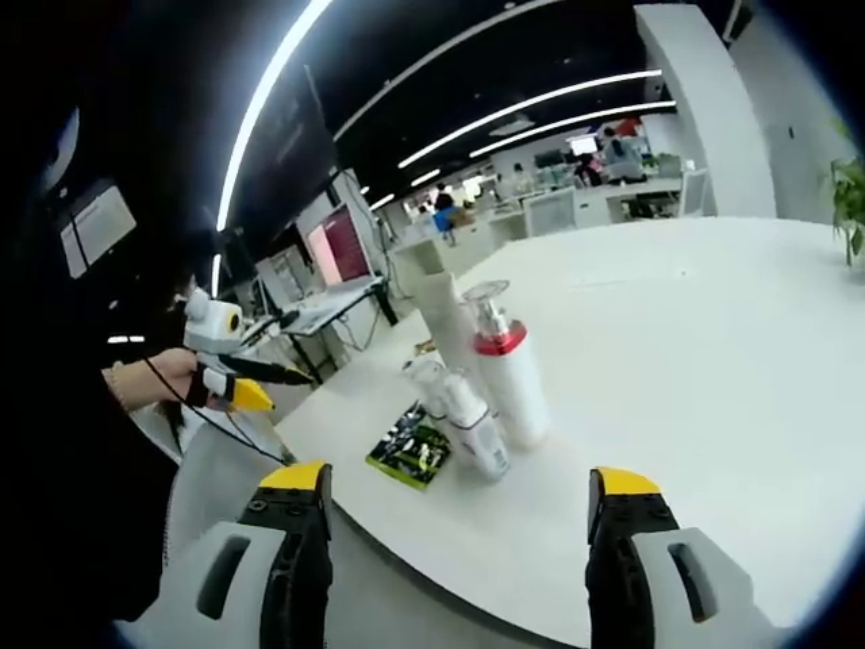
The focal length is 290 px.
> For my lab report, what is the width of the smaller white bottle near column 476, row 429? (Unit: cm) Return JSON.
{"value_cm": 3.4}
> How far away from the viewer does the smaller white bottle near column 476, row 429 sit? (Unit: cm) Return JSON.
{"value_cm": 21.8}
